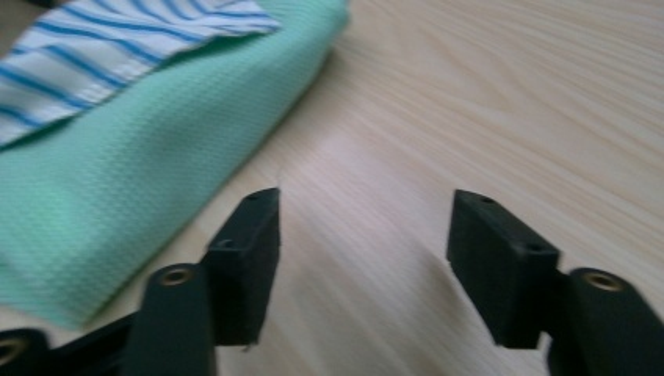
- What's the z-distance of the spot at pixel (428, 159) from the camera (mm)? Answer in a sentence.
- The distance from the camera to the spot at pixel (428, 159) is 139 millimeters.
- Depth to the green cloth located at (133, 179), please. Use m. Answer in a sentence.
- The green cloth located at (133, 179) lies at roughly 0.108 meters from the camera.
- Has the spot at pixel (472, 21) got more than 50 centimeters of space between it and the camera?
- No.
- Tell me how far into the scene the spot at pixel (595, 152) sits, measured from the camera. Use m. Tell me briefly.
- The spot at pixel (595, 152) sits 0.135 meters from the camera.
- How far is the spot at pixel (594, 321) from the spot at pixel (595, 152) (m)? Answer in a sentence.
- The distance of the spot at pixel (594, 321) from the spot at pixel (595, 152) is about 0.109 meters.
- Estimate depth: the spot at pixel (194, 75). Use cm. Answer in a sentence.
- The spot at pixel (194, 75) appears at a camera distance of 11.7 centimeters.
